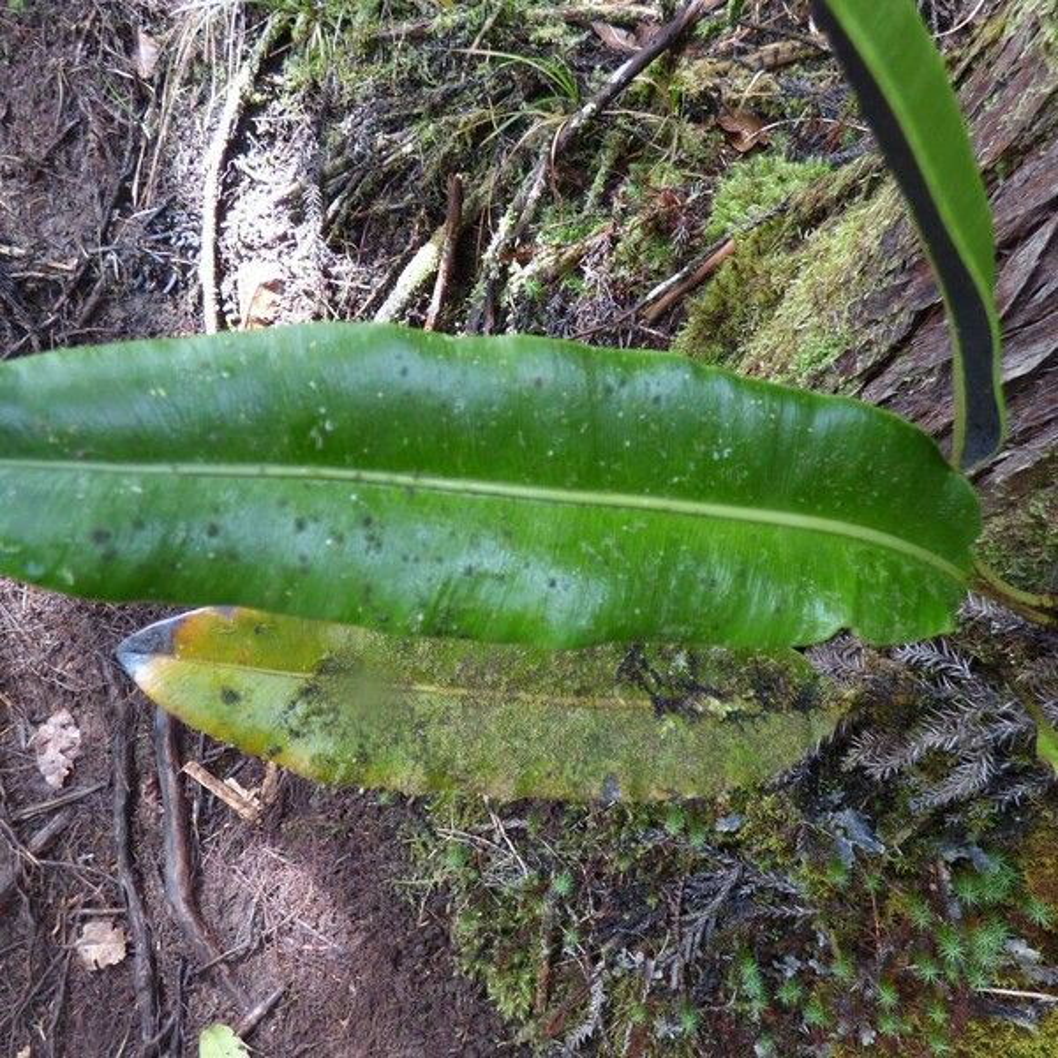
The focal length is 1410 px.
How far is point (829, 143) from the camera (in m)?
0.463
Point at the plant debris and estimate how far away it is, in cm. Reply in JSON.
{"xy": [57, 748], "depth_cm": 56.9}
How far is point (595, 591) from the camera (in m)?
0.314
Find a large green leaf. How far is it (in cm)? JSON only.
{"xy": [478, 706], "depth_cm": 42.5}
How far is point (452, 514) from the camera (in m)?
0.313
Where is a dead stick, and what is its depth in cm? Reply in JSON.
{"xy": [127, 864], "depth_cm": 55.1}
